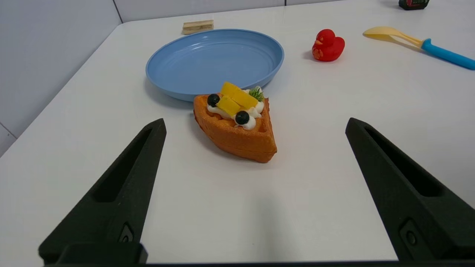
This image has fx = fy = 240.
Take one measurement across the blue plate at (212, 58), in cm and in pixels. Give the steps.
Physical span ≈ 19.7 cm
Edges: (147, 77), (282, 48)
Span in the image = √((282 − 147)² + (77 − 48)²) = 138 px
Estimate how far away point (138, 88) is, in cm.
35.7
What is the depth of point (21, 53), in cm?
31.7
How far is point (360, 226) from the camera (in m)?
0.179
